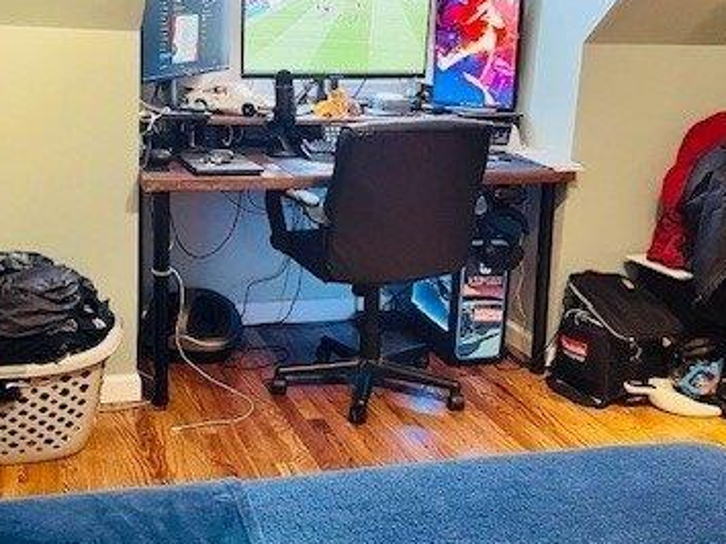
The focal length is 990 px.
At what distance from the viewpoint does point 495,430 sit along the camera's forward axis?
3.19m

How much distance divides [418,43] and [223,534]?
257cm

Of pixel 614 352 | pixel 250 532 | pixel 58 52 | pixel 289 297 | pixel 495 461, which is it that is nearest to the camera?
pixel 250 532

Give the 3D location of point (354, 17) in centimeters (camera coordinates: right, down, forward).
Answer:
(-3, -92, 355)

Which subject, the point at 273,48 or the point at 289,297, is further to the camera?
the point at 289,297

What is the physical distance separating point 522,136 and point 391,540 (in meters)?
2.57

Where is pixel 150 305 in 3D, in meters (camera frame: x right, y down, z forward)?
(-0.72, 0.11, 3.34)

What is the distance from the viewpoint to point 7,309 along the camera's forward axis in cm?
259

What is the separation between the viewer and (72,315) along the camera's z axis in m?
2.69

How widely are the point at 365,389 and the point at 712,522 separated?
1716 millimetres

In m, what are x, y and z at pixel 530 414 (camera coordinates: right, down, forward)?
(0.55, 0.47, 3.34)

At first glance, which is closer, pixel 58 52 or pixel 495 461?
pixel 495 461

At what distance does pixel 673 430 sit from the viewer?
3.30 metres

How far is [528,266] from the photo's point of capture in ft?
12.5

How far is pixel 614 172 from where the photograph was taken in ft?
11.9

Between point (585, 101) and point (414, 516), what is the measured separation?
2.27 meters

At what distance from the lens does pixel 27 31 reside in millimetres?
2803

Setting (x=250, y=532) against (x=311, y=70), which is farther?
(x=311, y=70)

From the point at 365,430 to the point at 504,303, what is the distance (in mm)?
827

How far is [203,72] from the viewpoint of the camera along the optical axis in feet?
11.1

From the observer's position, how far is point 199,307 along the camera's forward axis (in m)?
3.63

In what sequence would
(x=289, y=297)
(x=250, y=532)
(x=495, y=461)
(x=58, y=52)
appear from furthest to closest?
1. (x=289, y=297)
2. (x=58, y=52)
3. (x=495, y=461)
4. (x=250, y=532)

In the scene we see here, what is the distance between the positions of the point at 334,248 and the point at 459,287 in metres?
0.75
